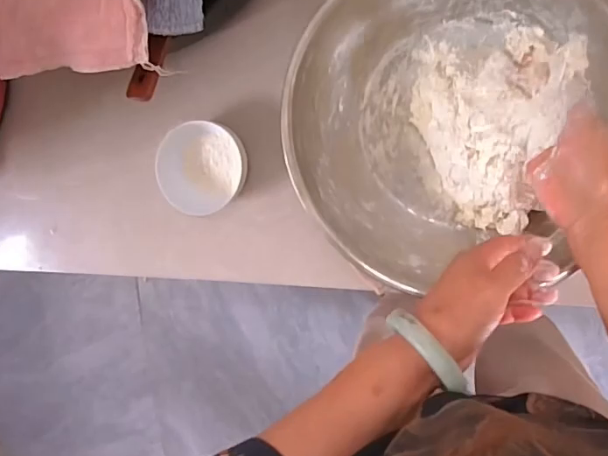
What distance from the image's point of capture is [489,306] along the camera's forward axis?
344 mm

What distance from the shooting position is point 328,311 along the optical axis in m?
1.28

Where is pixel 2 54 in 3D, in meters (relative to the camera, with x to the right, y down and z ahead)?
(-0.275, -0.162, 0.410)

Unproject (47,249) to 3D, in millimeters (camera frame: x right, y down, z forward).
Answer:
(-330, 16, 635)

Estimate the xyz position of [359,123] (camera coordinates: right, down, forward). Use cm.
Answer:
(5.1, -10.0, 51.1)

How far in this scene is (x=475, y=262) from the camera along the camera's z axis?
0.38m

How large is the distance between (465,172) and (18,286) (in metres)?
1.38

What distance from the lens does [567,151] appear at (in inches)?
12.90

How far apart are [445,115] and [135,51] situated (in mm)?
262

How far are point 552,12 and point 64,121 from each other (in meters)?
0.53

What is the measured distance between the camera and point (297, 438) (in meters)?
0.33

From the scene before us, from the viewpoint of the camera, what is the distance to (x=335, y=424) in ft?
1.08

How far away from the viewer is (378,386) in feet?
1.10

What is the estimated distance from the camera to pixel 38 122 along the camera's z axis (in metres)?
0.59

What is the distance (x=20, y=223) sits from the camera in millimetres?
633
